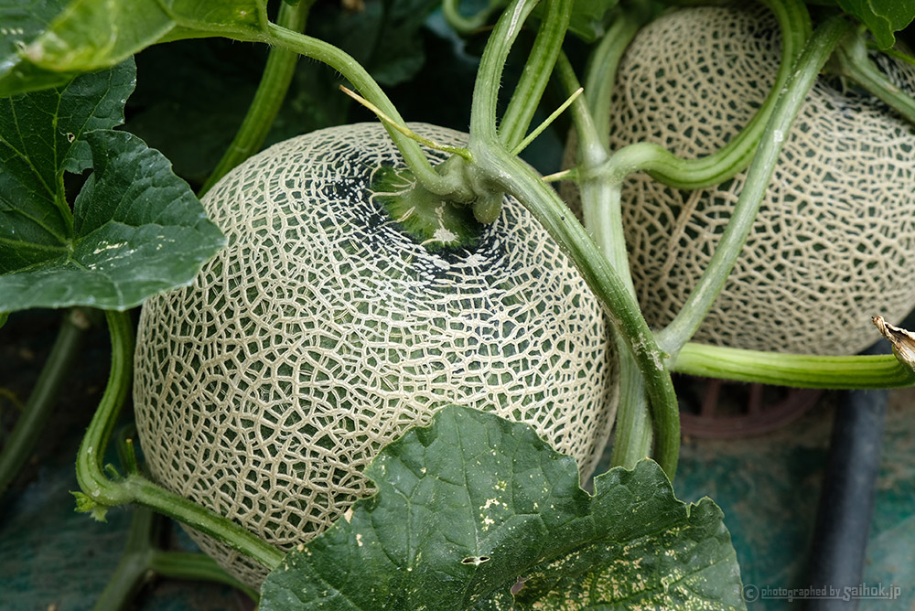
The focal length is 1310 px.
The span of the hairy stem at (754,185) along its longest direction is 0.121 meters.
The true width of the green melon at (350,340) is 0.137 meters.
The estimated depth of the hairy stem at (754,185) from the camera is 0.425 meters.
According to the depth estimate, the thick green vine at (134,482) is 0.396 meters from the camera.
